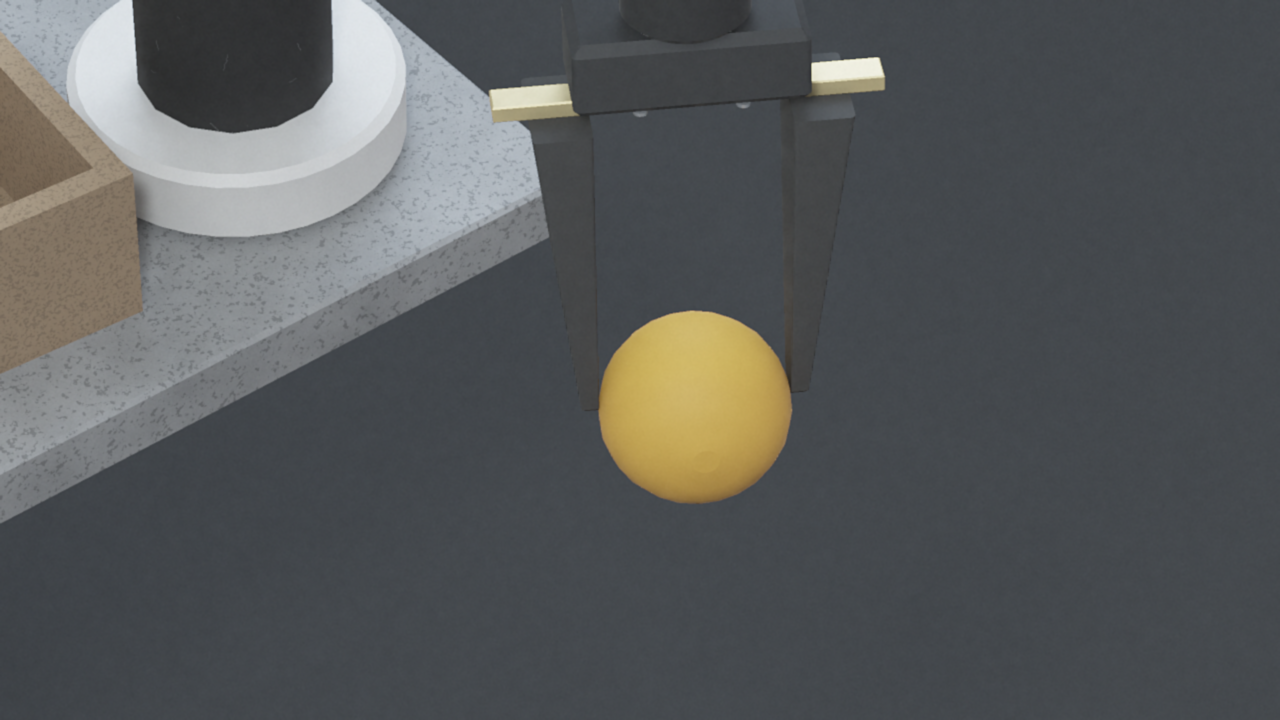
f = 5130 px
Input: What is the depth value of the surface at (1273, 100)? Tell me briefly.
Output: Approximately 10.5 feet.
Input: Say which is nearer to the lens: the surface at (1129, 530) or the surface at (30, 192). Answer in a sentence.
Output: The surface at (30, 192) is closer to the camera.
Input: Give the depth of the surface at (692, 541) relative to the camera. Tell me briefly.
Output: Approximately 9.6 feet.
